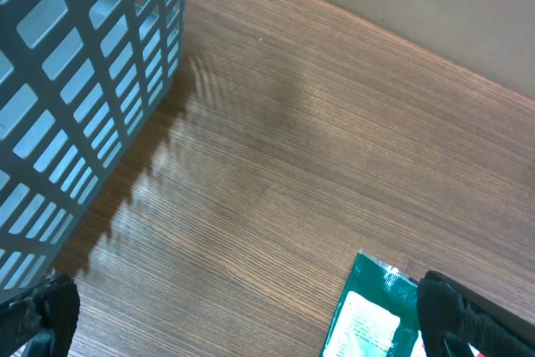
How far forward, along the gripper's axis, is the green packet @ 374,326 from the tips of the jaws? 13.9 centimetres
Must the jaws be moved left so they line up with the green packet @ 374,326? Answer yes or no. no
